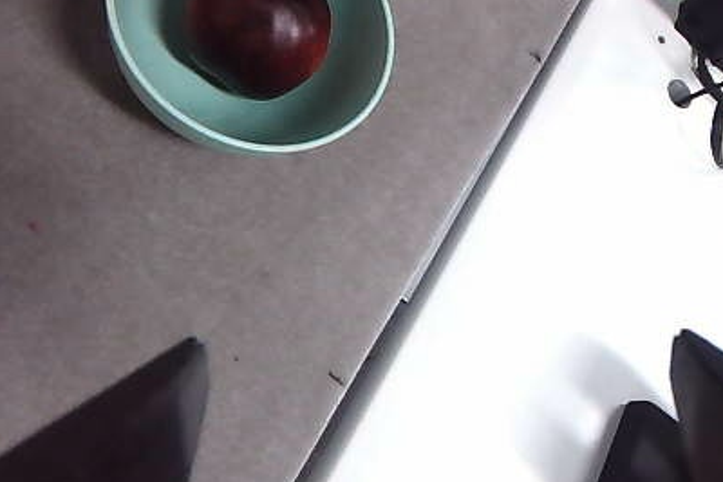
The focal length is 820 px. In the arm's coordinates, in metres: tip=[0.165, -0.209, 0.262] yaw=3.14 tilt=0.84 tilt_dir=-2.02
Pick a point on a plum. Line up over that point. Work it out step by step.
Plum: at (259, 22)
Spot straight below the gripper: (181, 443)
Gap right in the picture ≈ 0.004 m
Gap up in the picture ≈ 0.159 m
Picture right, in the arm's axes = (cos(yaw), sin(yaw)) = (cos(3.14), sin(3.14)) = (-1.000, 0.002)
Picture up, in the arm's axes = (-sin(yaw), cos(yaw)) = (-0.002, -1.000)
Move = gap right × picture right + gap up × picture up = 0.004 × (-1.000, 0.002) + 0.159 × (-0.002, -1.000) = (-0.004, -0.159) m
Goal = tip + move = (0.165, -0.209) + (-0.004, -0.159) = (0.161, -0.368) m
Distance to move = √((-0.004)² + (-0.159)²) = 0.159 m
Lined up to begin with (within 0.02 m)? 0.159 ≥ 0.02, so no
